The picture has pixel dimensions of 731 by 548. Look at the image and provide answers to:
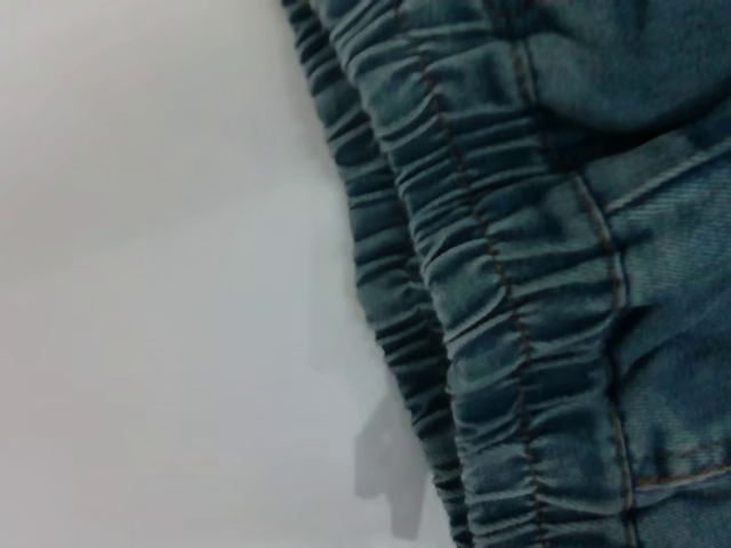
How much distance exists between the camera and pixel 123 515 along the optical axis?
22.3 cm

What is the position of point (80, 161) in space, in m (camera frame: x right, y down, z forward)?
(-0.083, -0.035, 0.210)

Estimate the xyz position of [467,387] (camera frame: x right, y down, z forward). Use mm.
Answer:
(27, 28, 174)

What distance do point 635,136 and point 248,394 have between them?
12.9 centimetres

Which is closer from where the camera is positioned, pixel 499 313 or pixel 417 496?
pixel 499 313

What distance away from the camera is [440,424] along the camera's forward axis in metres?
0.193

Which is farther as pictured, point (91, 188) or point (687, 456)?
point (91, 188)

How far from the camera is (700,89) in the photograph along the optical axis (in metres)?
0.174

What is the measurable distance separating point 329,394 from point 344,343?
0.016 m

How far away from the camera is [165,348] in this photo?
21.3 centimetres

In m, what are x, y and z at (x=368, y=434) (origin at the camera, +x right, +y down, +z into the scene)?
(0.003, 0.046, 0.205)

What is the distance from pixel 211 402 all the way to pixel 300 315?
0.130 feet

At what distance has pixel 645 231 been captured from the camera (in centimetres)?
16.1

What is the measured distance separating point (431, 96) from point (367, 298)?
58 millimetres

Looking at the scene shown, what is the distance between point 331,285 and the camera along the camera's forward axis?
202 mm

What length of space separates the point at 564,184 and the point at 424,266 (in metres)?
0.039

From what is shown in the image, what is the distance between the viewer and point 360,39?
178 millimetres

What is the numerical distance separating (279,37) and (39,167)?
0.272ft

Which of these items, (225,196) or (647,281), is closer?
(647,281)

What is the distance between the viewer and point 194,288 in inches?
8.24

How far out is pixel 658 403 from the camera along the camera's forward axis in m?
0.174
